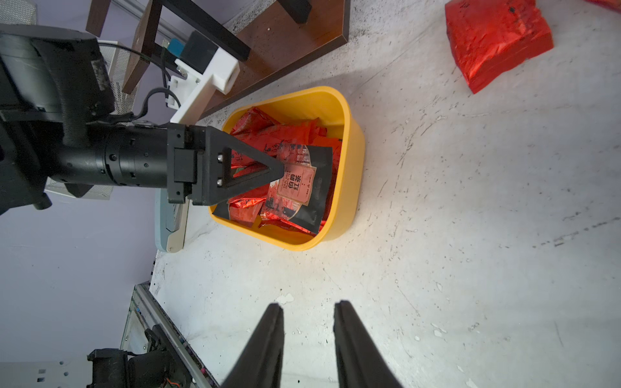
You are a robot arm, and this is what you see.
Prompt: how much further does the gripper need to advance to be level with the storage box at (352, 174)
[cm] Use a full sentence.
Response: Projected onto the approach axis, the distance from the fingertips to the storage box at (352, 174) comes to 14.4 cm.

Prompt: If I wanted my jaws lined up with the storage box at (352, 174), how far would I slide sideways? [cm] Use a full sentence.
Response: To be in line with the storage box at (352, 174), the fingertips should slide 4.5 cm to the right.

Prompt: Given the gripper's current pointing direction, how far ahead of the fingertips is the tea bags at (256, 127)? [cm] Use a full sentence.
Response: The forward offset of the tea bags at (256, 127) from the gripper's fingertips along the gripper's axis is 25.7 cm.

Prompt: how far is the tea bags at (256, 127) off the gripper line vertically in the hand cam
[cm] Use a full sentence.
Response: In the end effector frame, the vertical misalignment between the approach axis and the tea bags at (256, 127) is 2.2 cm up.

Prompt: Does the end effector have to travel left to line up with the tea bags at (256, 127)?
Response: Yes

